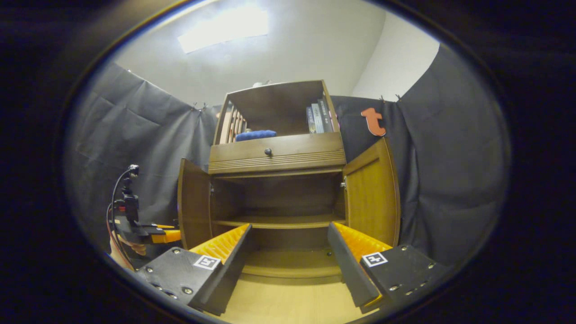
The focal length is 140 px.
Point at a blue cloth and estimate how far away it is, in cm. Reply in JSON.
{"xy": [255, 134], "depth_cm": 58.2}
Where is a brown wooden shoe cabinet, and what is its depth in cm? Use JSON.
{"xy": [276, 153], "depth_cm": 50.1}
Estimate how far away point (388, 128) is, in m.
0.901
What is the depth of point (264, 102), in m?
0.802
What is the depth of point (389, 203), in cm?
22.2
